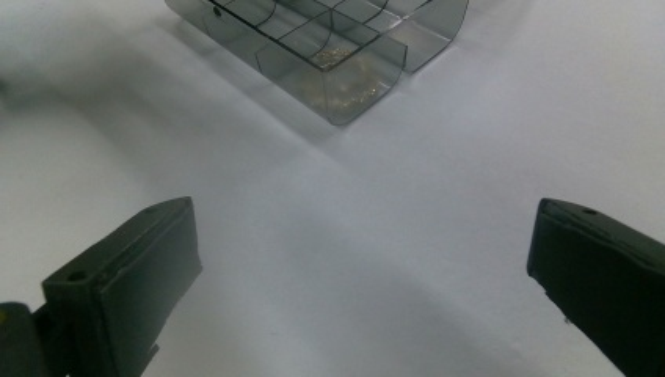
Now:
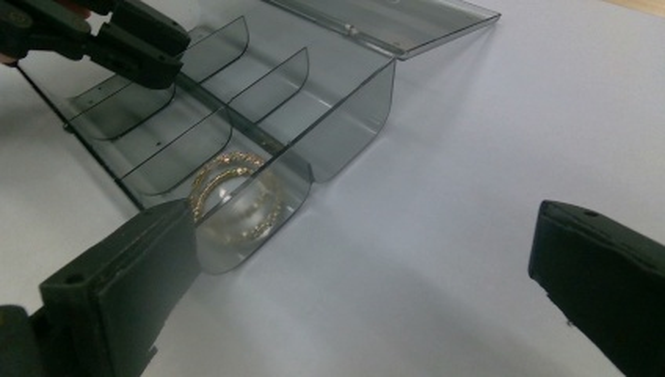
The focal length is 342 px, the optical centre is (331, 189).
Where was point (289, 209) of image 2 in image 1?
[385, 87]
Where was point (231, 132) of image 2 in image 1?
[328, 37]
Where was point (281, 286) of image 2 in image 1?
[381, 138]
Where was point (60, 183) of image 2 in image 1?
[188, 70]
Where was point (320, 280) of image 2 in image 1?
[412, 135]
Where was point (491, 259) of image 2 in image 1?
[545, 127]
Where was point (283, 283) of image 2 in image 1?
[382, 137]
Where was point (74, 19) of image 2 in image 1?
moved
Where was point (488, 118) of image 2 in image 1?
[541, 36]
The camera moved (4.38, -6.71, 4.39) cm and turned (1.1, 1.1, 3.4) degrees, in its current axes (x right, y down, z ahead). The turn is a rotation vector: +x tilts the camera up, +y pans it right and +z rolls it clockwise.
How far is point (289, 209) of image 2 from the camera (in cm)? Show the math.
In image 1: (385, 87)
Lens distortion: small
With the camera's turn undone = (385, 87) rotated by (-1.1, -1.1, -3.4) degrees = (372, 92)
Shift in y = 92 - 209 = -117 px
Pixels from centre = 92 - 189 = -97 px
Depth = (focal length * move down - pixels from centre * move ahead) / shift = (342 * (-6.71) - (-97) * 4.39) / (-117) = (-2294.82 - (-425.83)) / (-117) = -1868.99 / (-117) = 16.0 cm
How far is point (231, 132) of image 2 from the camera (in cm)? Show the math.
In image 1: (328, 37)
Lens distortion: small
With the camera's turn undone = (328, 37) rotated by (-1.1, -1.1, -3.4) degrees = (313, 45)
Shift in y = 45 - 132 = -87 px
Pixels from centre = 45 - 189 = -144 px
Depth = (focal length * move down - pixels from centre * move ahead) / shift = (342 * (-6.71) - (-144) * 4.39) / (-87) = (-2294.82 - (-632.16)) / (-87) = -1662.66 / (-87) = 19.1 cm
